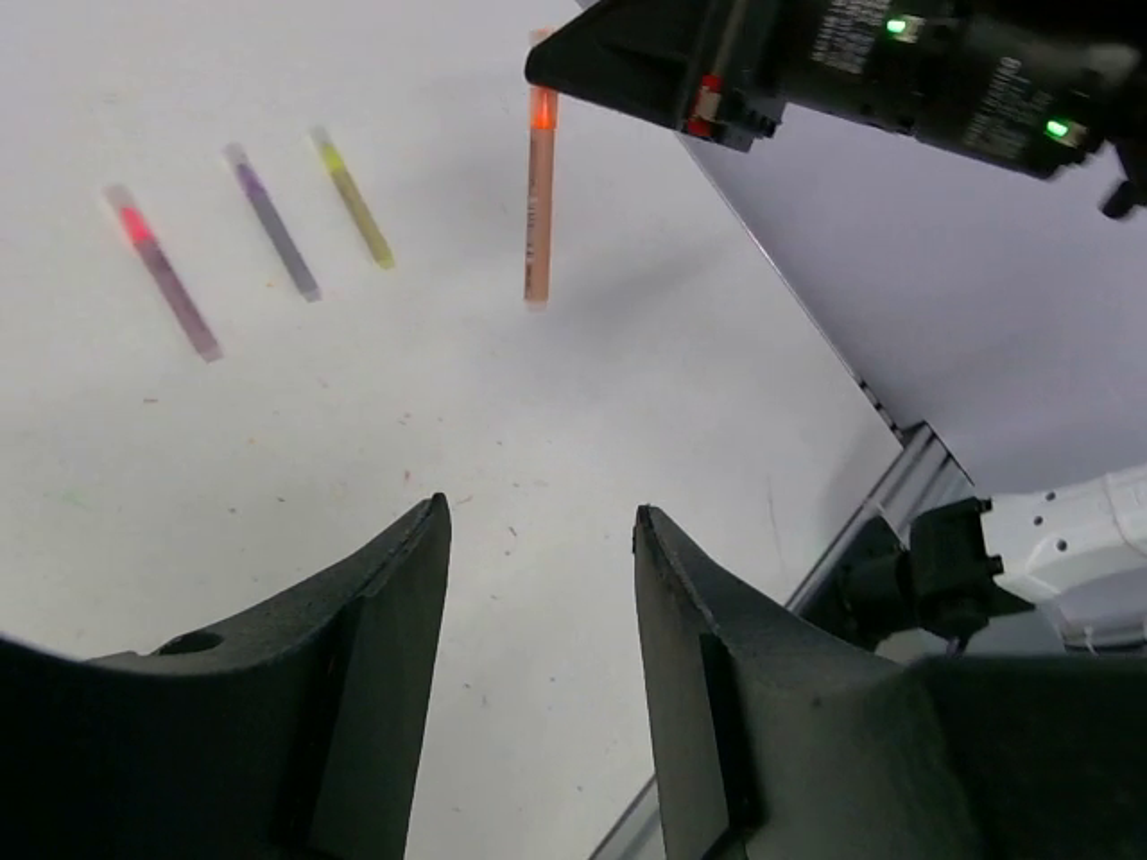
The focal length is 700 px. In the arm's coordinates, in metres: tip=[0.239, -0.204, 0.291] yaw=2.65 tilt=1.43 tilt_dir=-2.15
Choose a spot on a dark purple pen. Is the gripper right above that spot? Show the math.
Dark purple pen: at (257, 196)
Where the gripper would land: (286, 699)
Offset right in the picture: about -0.086 m
Offset up in the picture: about 0.310 m
Picture right, in the arm's axes = (cos(yaw), sin(yaw)) = (cos(2.65), sin(2.65)) = (-0.882, 0.472)
Picture up, in the arm's axes = (-sin(yaw), cos(yaw)) = (-0.472, -0.882)
Move = offset right * picture right + offset up * picture up = -0.086 * (-0.882, 0.472) + 0.310 * (-0.472, -0.882) = (-0.070, -0.314) m
Target = tip + move = (0.239, -0.204) + (-0.070, -0.314) = (0.169, -0.518) m
Length of the move = sqrt((-0.070)^2 + (-0.314)^2) = 0.322 m
Lined up (within 0.02 m)? 0.322 >= 0.02, so no
